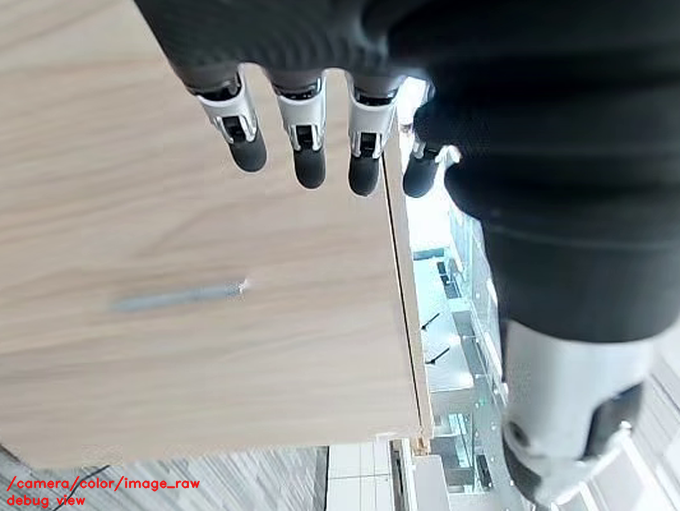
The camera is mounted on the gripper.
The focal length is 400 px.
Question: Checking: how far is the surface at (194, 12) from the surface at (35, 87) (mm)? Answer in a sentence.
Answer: The distance from the surface at (194, 12) to the surface at (35, 87) is 389 mm.

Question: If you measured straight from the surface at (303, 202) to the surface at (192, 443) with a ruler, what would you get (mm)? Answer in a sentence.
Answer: In the real scene, the surface at (303, 202) and the surface at (192, 443) are separated by 506 mm, point to point.

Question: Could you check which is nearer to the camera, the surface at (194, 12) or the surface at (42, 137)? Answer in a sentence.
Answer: In the comparison between the surface at (194, 12) and the surface at (42, 137), the closer to the camera is the surface at (194, 12).

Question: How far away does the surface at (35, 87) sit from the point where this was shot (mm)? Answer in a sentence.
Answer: The distance between the lens and the surface at (35, 87) is 353 mm.

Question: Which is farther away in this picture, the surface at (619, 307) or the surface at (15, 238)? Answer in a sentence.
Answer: Out of the surface at (619, 307) and the surface at (15, 238), the one further from the camera is the surface at (15, 238).

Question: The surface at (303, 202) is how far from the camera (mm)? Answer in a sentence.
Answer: Relative to the camera, the surface at (303, 202) sits at a depth of 405 mm.

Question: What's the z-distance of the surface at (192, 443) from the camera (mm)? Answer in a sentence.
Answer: The surface at (192, 443) sits 665 mm from the camera.

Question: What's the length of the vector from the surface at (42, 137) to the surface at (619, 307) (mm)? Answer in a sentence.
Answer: The distance of the surface at (42, 137) from the surface at (619, 307) is about 457 mm.

